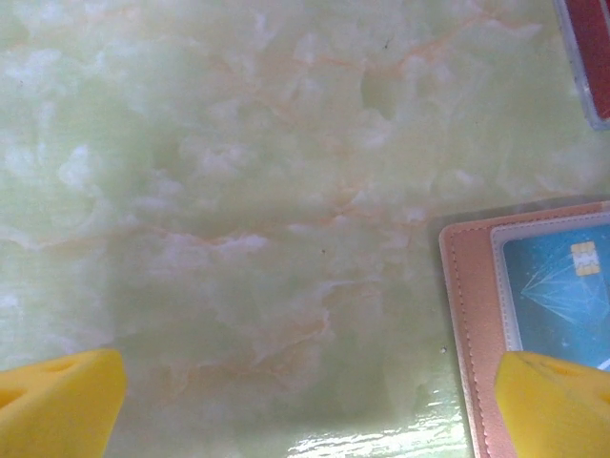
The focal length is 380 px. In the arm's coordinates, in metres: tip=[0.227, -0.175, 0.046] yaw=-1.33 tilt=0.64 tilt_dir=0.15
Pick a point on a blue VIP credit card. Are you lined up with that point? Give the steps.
Blue VIP credit card: at (556, 277)
Spot straight below the gripper: (302, 328)
Error right in the picture ≈ 0.086 m
Error up in the picture ≈ 0.018 m
Picture right, in the arm's axes = (cos(yaw), sin(yaw)) = (cos(-1.33), sin(-1.33)) = (0.238, -0.971)
Picture up, in the arm's axes = (-sin(yaw), cos(yaw)) = (0.971, 0.238)
Move = error right * picture right + error up * picture up = 0.086 * (0.238, -0.971) + 0.018 * (0.971, 0.238) = (0.038, -0.079) m
New position = tip + move = (0.227, -0.175) + (0.038, -0.079) = (0.265, -0.254) m
Distance to move = sqrt(0.038^2 + (-0.079)^2) = 0.088 m
Lined up (within 0.02 m)? 0.088 >= 0.02, so no
